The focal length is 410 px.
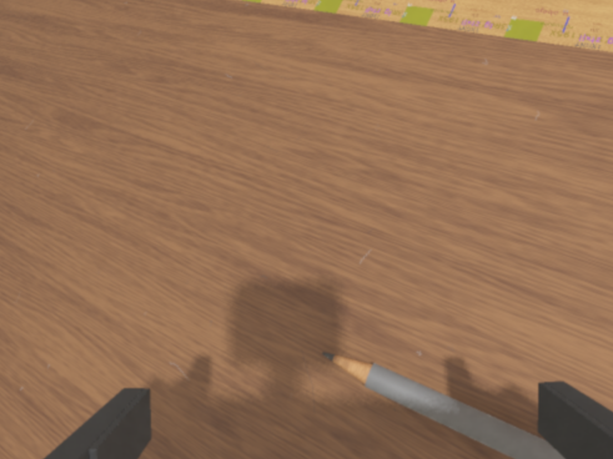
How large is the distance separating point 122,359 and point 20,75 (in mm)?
305

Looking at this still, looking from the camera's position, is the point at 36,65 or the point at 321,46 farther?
the point at 36,65

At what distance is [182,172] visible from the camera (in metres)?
0.292

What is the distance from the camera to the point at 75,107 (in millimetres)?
351

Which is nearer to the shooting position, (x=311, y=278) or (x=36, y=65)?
(x=311, y=278)

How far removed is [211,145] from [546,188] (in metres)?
0.211

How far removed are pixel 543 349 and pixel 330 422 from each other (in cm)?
10.8

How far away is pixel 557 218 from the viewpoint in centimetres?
20.8

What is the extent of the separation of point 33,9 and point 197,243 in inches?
13.75

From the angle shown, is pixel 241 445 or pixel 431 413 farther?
pixel 241 445

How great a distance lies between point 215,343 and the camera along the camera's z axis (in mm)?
241

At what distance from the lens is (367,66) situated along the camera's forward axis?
275mm

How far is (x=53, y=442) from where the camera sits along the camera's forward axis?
25.1 centimetres

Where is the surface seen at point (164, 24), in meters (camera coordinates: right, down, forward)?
(-0.121, -0.175, 0.353)

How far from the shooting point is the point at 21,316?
29.1cm

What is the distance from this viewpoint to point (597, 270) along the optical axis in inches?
7.68

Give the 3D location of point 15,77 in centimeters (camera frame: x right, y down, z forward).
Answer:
(-27.4, -14.3, 39.1)
